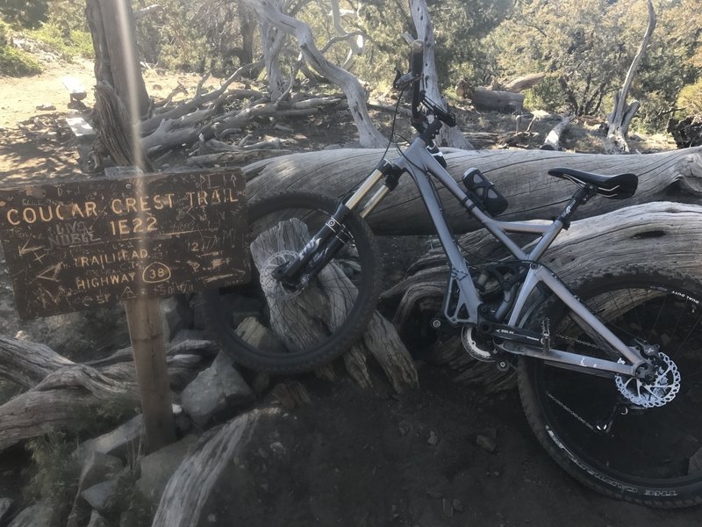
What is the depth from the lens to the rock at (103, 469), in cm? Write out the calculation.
Edges: (78, 483), (122, 462)
Physical size parallel to the image plane ≈ 27.8 cm
Apparent size = sqrt((122 - 78)^2 + (483 - 462)^2) = 49 px
Focal length ≈ 500 px
Distance from the camera = focal length * physical size / apparent size = 500 * 27.8 / 49 = 283.7 cm
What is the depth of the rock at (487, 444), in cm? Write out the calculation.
Edges: (476, 436), (495, 449)
Physical size parallel to the image plane ≈ 12.9 cm
Apparent size = sqrt((495 - 476)^2 + (449 - 436)^2) = 23 px
Distance from the camera = focal length * physical size / apparent size = 500 * 12.9 / 23 = 280.4 cm
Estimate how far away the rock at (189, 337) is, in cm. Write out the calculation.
Edges: (170, 340), (209, 336)
Physical size parallel to the image plane ≈ 30.7 cm
Apparent size = sqrt((209 - 170)^2 + (340 - 336)^2) = 39 px
Distance from the camera = focal length * physical size / apparent size = 500 * 30.7 / 39 = 393.6 cm
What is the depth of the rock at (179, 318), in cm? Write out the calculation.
Edges: (171, 297), (171, 340)
Physical size parallel to the image plane ≈ 36.8 cm
Apparent size = 340 - 297 = 43 px
Distance from the camera = focal length * physical size / apparent size = 500 * 36.8 / 43 = 427.9 cm
